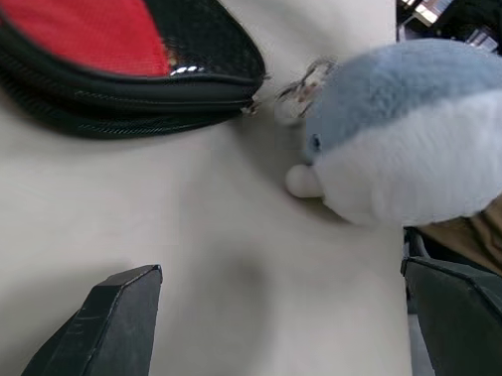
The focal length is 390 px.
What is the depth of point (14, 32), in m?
0.113
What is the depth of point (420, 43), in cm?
13.6
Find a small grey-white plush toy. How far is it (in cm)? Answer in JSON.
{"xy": [424, 127], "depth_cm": 12.6}
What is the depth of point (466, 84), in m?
0.123
